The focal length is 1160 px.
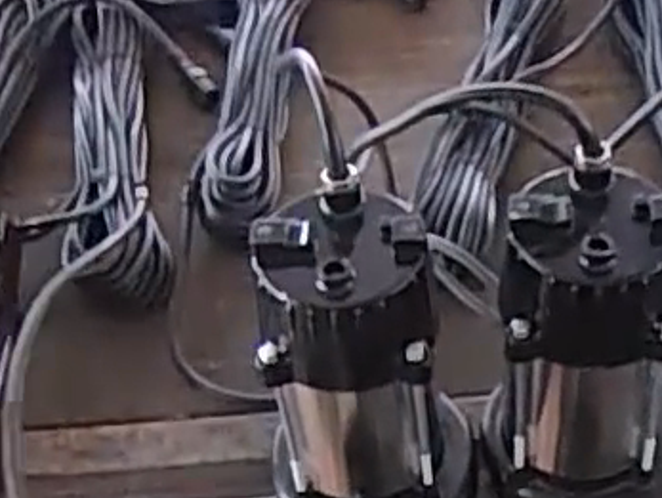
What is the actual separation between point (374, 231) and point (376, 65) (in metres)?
0.454

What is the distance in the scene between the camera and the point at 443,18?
1031 mm

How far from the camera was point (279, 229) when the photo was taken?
0.575 metres

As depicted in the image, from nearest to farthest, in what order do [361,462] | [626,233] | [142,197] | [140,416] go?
1. [626,233]
2. [361,462]
3. [140,416]
4. [142,197]

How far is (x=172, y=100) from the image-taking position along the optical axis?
3.250ft

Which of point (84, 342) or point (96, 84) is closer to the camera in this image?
point (84, 342)

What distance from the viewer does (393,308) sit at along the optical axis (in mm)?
554

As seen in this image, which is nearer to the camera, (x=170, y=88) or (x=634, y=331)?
(x=634, y=331)

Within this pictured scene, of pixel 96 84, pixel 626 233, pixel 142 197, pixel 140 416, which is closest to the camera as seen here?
pixel 626 233

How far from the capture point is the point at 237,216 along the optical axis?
0.832 meters

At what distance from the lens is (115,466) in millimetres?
738

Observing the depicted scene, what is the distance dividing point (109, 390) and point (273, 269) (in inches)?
9.60

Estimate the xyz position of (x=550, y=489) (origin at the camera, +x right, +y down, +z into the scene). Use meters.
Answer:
(0.125, 0.138, 0.657)

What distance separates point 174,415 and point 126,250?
13.4 cm

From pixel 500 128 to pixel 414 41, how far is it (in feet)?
0.613

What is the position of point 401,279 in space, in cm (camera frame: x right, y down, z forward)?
(3.4, 1.5, 55.5)

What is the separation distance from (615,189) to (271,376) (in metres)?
0.196

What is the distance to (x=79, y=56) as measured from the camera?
971 mm

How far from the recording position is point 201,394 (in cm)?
76.5

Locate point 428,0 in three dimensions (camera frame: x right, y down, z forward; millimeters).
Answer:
(87, -221, 1039)

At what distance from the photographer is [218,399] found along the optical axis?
758 millimetres

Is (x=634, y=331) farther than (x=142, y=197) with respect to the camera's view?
No

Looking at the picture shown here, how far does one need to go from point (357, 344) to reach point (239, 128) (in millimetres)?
360
